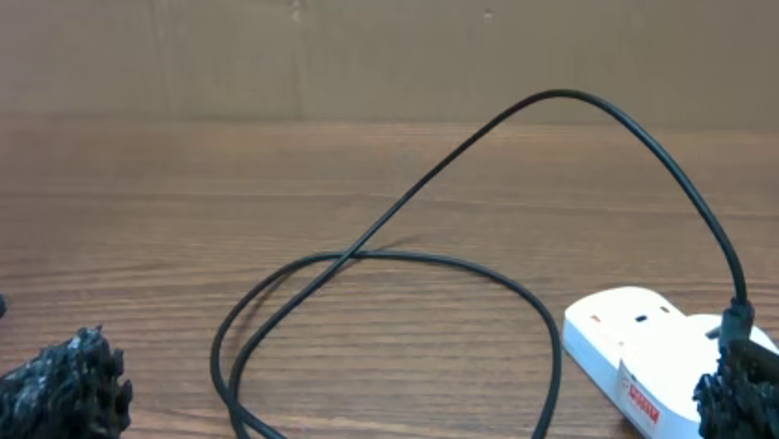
Question: Reading the camera's view from left to right, is the gripper reached after the socket at (634, 354)?
Answer: no

Question: If someone blew on the socket at (634, 354) from the side facing the middle of the photo, which way would it drift in the image, left or right?
Answer: right

